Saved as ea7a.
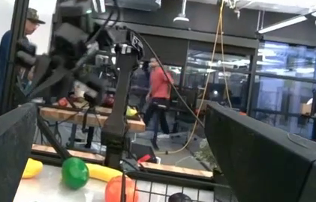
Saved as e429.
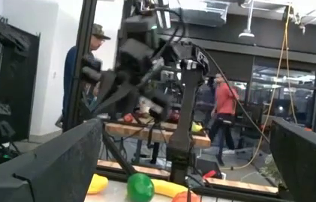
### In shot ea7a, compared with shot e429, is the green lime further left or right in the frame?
left

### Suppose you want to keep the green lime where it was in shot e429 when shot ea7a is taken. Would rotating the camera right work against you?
yes

